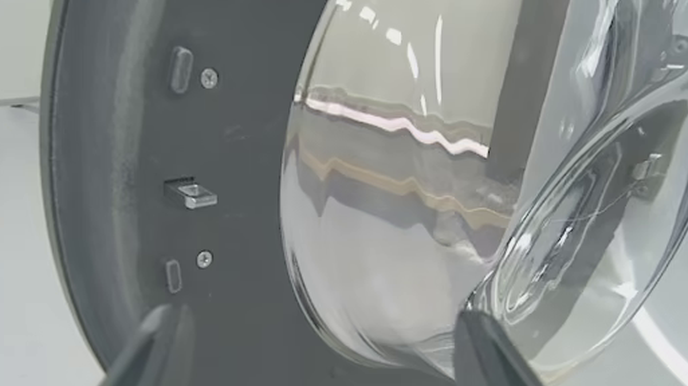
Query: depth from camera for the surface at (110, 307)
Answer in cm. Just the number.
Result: 25.4
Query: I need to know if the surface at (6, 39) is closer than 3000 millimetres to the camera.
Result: Yes.
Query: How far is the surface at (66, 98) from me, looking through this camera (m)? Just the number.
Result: 0.231
